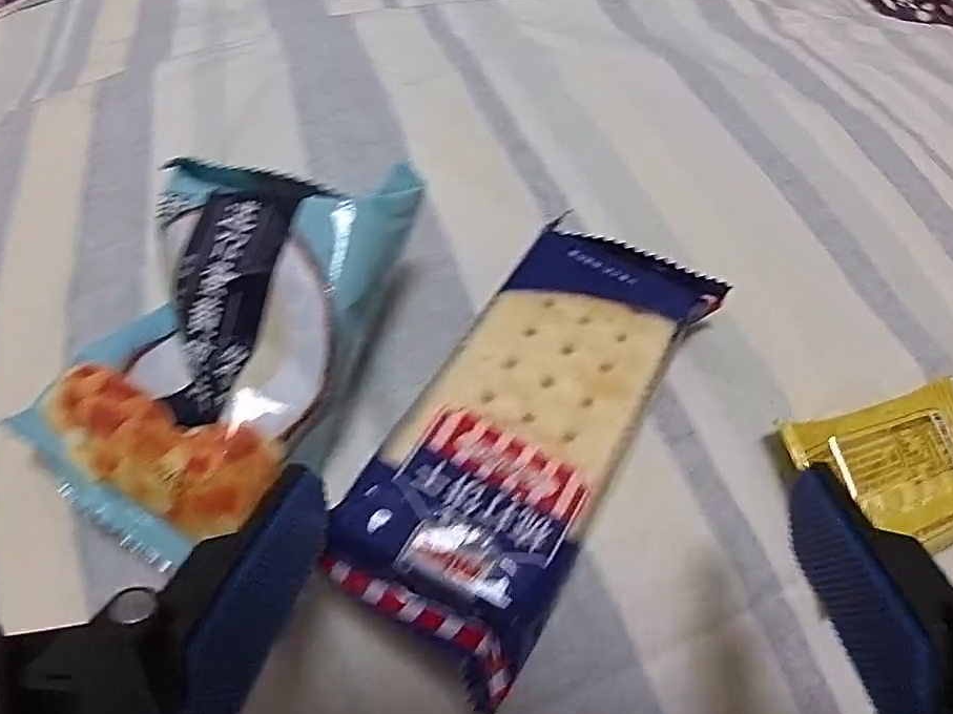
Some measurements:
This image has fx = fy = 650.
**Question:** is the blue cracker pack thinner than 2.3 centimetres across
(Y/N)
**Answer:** N

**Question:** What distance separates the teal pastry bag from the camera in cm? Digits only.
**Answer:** 12.3

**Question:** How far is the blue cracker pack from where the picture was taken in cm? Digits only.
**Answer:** 13.1

